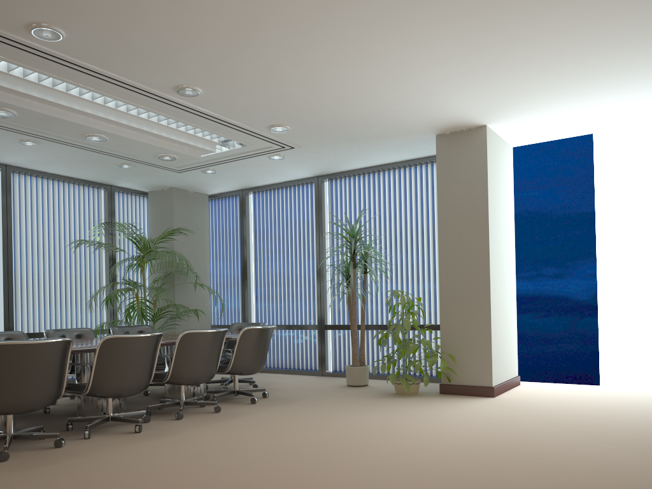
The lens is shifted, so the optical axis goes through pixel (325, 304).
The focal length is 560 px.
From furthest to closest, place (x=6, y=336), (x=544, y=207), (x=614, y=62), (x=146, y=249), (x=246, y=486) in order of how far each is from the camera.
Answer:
1. (x=544, y=207)
2. (x=146, y=249)
3. (x=6, y=336)
4. (x=614, y=62)
5. (x=246, y=486)

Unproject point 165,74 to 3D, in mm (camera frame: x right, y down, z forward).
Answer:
(-1356, -1943, 4754)

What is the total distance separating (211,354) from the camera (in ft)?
18.2

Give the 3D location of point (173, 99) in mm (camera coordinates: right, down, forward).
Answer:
(-1433, -1923, 5278)

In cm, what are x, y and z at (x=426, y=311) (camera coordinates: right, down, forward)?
(138, 10, 772)

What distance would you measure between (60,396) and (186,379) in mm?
1213

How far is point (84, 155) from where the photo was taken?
7148 millimetres

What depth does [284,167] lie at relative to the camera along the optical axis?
7.95 meters

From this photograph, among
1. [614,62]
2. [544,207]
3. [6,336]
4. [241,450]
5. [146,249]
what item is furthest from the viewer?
[544,207]

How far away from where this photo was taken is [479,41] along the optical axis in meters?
4.28

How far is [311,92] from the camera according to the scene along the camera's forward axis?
520cm

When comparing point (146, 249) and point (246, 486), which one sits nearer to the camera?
point (246, 486)

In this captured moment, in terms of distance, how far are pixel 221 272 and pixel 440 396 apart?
4872 millimetres

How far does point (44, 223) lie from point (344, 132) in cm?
459

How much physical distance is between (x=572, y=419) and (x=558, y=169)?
29.2 m

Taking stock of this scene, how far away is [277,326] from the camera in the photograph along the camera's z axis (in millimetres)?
9006

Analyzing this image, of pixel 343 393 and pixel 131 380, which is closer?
pixel 131 380

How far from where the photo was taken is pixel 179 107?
552cm

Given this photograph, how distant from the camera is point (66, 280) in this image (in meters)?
8.28

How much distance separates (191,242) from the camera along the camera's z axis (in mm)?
9359

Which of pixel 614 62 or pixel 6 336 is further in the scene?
pixel 6 336

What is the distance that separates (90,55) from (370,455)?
12.2ft

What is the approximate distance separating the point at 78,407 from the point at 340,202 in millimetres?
4701
